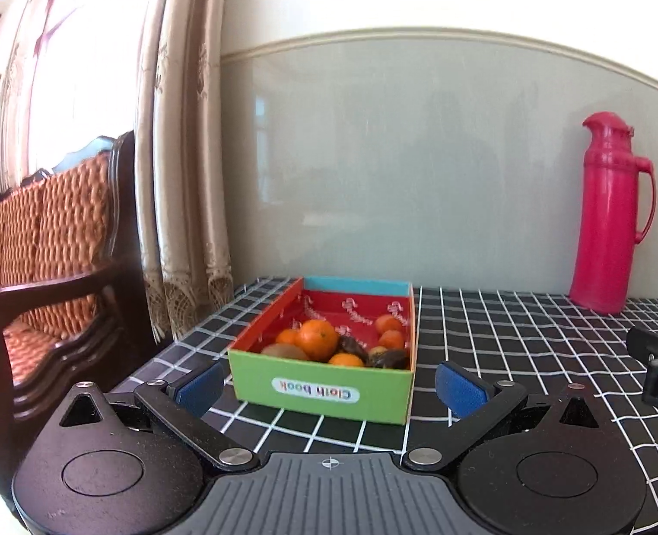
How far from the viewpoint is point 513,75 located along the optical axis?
506 millimetres

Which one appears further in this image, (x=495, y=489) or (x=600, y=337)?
(x=600, y=337)

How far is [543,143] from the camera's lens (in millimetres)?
525

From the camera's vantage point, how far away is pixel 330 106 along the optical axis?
2.077ft

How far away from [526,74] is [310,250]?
0.630 m

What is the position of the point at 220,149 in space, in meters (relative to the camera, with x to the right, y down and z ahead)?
(-0.239, -0.264, 0.655)

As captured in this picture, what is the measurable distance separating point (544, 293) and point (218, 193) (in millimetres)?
748

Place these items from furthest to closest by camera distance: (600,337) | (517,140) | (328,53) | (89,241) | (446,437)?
(89,241) > (328,53) > (517,140) > (600,337) > (446,437)

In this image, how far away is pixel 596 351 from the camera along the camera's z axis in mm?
335

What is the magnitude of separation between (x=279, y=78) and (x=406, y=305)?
0.568 metres

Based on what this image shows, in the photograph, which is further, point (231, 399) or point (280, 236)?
point (280, 236)

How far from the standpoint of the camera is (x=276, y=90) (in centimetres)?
65.3

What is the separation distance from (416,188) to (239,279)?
1.548 ft

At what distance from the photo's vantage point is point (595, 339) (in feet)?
1.199

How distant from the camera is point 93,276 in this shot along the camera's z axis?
21.81 inches

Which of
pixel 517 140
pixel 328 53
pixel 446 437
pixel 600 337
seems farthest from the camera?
pixel 328 53

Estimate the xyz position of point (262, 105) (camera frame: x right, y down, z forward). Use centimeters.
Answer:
(-15.3, -37.6, 67.1)

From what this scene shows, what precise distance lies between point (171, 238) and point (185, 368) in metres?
0.367

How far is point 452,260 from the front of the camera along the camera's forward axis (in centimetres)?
63.9

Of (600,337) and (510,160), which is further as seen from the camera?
(510,160)

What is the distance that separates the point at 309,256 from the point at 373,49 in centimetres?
48.7

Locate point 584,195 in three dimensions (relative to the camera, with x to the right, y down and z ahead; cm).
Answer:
(50.2, -15.2, 47.8)

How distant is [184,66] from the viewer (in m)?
0.561
